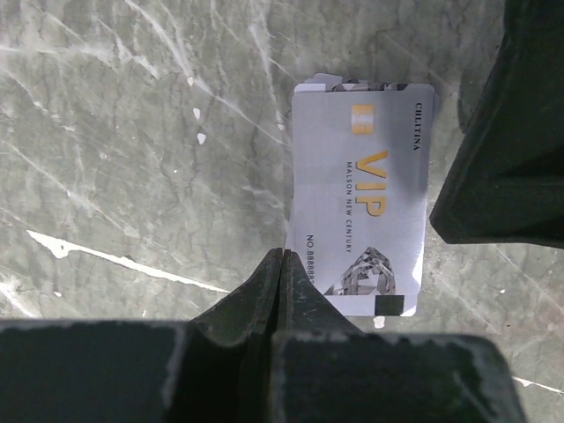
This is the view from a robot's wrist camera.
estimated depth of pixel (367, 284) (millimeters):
165
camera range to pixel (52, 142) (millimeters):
176
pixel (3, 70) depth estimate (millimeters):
170
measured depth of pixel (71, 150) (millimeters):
176
